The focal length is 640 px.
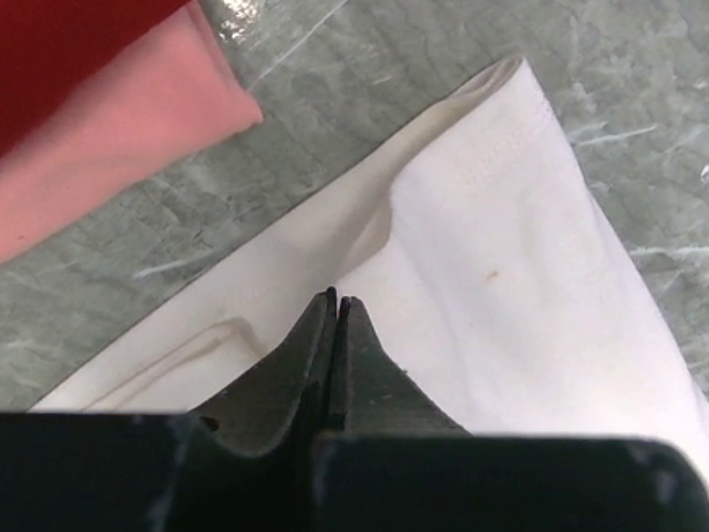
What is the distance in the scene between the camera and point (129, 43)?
0.436 ft

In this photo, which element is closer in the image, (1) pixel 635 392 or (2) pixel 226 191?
(2) pixel 226 191

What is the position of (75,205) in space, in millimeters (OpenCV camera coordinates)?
(-72, -16, 166)

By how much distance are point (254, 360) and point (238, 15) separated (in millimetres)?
108

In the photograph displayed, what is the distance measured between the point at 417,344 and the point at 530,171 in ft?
0.239

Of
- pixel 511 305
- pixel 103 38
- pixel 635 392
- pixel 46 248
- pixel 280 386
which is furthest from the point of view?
pixel 635 392

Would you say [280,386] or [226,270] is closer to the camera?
[280,386]

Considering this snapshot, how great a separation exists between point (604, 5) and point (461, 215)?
8.4cm

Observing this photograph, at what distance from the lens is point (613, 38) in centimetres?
21.0

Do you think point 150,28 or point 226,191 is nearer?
point 150,28

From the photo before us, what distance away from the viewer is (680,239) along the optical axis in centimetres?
24.7

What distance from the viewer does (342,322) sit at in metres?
0.124

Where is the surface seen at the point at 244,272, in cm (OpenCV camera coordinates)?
(-3.5, 0.2, 20.3)

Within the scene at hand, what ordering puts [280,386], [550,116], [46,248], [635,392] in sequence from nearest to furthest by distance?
1. [280,386]
2. [46,248]
3. [550,116]
4. [635,392]

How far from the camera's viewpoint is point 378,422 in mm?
79

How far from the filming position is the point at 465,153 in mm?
210

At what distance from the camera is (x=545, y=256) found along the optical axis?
0.767 feet

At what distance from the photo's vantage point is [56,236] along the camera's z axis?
18.4cm

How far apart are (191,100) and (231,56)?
2.9 centimetres

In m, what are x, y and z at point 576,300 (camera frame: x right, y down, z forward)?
(0.085, 0.013, 0.244)

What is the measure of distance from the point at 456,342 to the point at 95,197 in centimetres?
13.3

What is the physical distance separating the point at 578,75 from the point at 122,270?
0.161m

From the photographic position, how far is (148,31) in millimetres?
136
